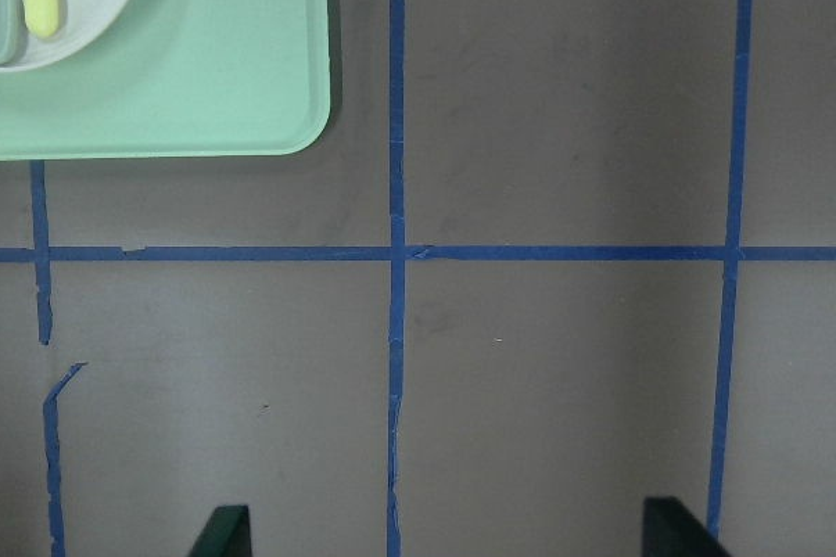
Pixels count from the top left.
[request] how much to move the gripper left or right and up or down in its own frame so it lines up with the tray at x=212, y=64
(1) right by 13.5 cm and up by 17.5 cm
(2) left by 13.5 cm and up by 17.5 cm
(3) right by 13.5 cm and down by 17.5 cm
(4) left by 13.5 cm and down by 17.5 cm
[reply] (2)
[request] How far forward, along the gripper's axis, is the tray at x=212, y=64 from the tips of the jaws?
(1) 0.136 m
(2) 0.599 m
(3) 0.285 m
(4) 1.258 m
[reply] (3)
